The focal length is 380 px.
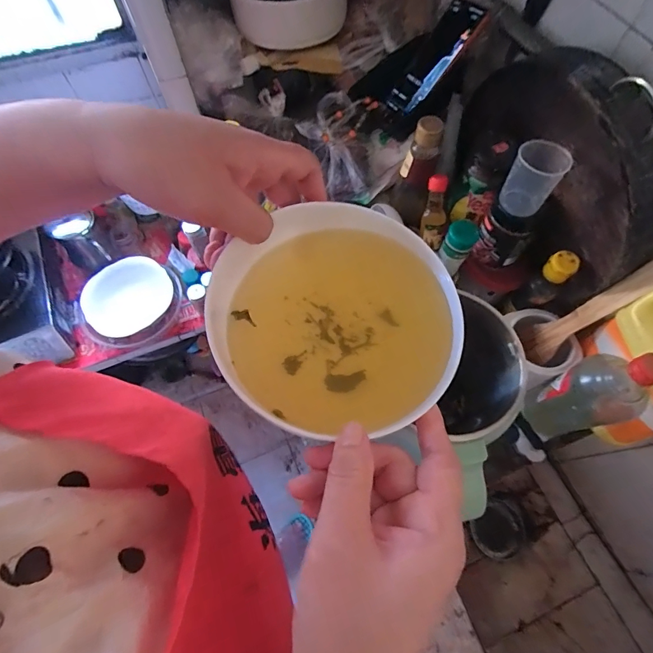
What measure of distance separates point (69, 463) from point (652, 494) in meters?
0.758

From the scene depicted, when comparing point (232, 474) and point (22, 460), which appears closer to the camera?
point (22, 460)

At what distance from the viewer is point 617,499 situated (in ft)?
2.141

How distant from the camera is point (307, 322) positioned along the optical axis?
0.915 ft

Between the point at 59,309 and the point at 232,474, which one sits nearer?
the point at 232,474

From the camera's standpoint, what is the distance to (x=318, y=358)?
27.1 centimetres

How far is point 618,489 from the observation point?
0.637 metres

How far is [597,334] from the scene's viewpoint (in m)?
0.479

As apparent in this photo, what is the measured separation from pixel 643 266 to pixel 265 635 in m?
0.510

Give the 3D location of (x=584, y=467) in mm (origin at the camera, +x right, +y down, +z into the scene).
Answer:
(478, 260, 699)

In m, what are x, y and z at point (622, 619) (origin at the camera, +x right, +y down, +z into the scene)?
(0.518, 0.511, 0.662)

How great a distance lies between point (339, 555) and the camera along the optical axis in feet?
0.531

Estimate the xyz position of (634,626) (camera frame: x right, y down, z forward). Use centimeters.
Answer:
(53.0, 51.5, 65.2)

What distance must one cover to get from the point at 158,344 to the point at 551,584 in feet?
3.189

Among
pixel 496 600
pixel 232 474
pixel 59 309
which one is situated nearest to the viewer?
pixel 232 474

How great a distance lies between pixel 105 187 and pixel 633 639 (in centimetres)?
99.2

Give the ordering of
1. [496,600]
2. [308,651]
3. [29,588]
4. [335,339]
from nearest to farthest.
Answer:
[308,651]
[29,588]
[335,339]
[496,600]

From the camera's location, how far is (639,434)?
1.520 ft

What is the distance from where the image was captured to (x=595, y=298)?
0.461 metres

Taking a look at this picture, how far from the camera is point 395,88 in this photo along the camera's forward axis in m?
0.583

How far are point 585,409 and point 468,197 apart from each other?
0.296 meters

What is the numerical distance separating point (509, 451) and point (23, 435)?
0.540 metres

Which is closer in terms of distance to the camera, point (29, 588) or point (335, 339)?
point (29, 588)
